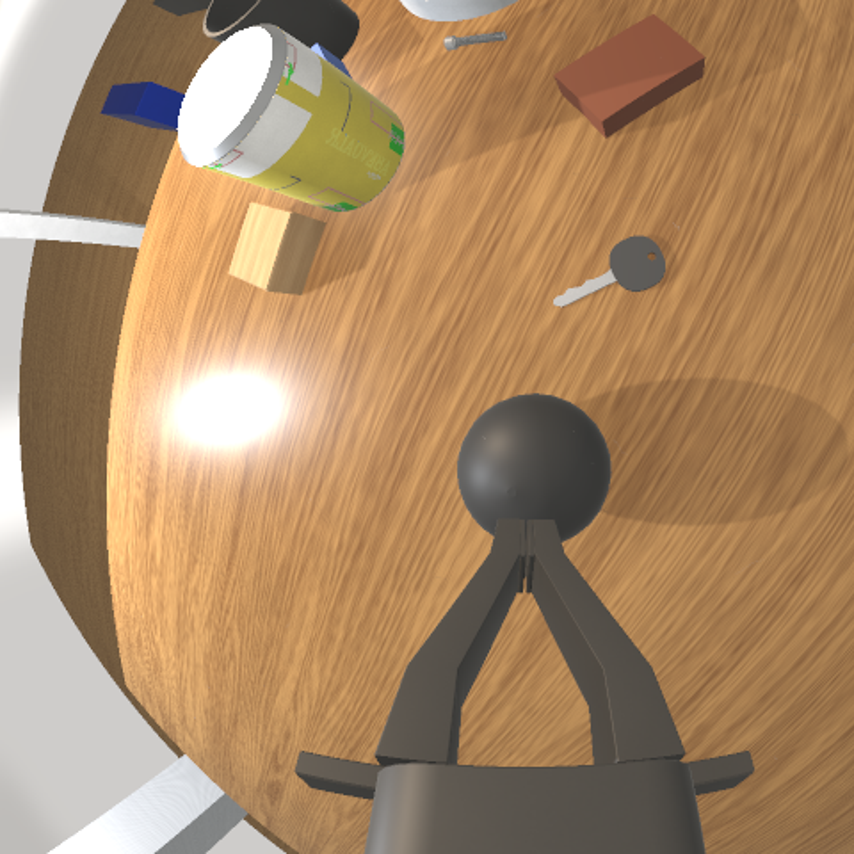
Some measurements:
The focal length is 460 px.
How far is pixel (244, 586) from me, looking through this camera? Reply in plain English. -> Approximately 33.3 centimetres.
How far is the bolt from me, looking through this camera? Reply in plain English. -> Approximately 19.9 centimetres.
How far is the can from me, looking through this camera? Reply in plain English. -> Approximately 15.1 centimetres.
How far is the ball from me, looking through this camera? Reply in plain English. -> Approximately 16.6 centimetres.
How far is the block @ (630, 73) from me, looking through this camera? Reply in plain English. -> Approximately 16.7 centimetres.
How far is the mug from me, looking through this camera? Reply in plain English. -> Approximately 18.0 centimetres.
